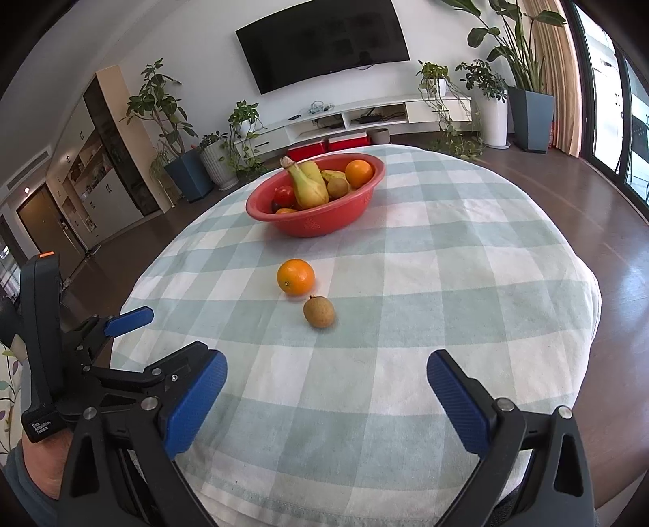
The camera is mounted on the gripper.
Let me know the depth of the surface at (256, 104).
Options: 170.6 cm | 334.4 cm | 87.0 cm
170.6 cm
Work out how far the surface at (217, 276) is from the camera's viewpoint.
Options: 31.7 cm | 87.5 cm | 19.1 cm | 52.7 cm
31.7 cm
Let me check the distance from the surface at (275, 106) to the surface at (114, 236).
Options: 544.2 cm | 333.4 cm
333.4 cm
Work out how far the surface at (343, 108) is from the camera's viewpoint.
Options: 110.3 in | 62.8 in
62.8 in
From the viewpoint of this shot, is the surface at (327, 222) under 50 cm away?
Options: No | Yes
Yes
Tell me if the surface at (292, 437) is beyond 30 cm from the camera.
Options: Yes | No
No
